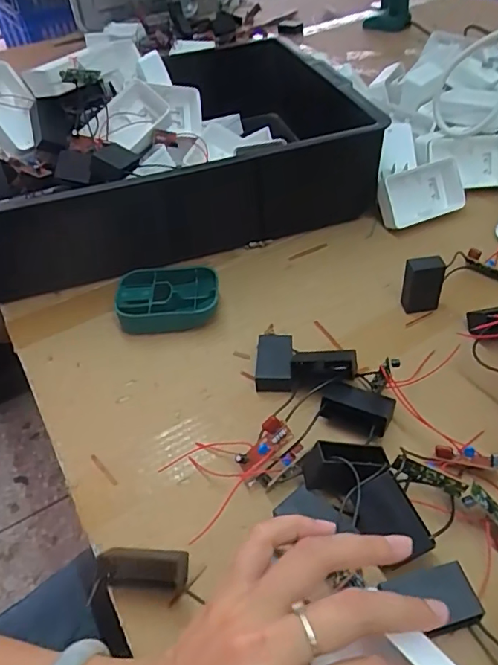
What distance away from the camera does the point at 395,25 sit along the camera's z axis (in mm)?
1115

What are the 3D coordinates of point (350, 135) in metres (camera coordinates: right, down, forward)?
(0.098, -0.191, 0.492)

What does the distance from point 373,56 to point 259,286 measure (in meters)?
0.832

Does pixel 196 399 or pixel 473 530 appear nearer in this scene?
pixel 473 530

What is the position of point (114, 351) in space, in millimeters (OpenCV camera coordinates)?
(-118, 17, 446)

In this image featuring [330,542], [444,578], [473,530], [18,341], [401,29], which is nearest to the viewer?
[330,542]

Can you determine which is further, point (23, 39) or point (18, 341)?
point (23, 39)

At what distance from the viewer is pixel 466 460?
0.340m

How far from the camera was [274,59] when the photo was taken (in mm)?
714

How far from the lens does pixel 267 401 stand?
401 mm

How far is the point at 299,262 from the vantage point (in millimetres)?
525

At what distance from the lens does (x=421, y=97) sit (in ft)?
2.102

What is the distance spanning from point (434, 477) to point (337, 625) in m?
0.138

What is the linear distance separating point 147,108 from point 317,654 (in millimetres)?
532

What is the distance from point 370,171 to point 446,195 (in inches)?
4.10

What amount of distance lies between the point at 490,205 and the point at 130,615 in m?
0.523

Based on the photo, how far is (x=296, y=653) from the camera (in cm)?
20.4

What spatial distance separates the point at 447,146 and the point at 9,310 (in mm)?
514

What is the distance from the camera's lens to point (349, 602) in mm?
214

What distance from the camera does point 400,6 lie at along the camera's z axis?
1.069 m

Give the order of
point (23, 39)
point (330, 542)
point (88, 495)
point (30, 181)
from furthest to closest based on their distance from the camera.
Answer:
point (23, 39), point (30, 181), point (88, 495), point (330, 542)

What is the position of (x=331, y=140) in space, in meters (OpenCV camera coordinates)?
(0.079, -0.185, 0.489)
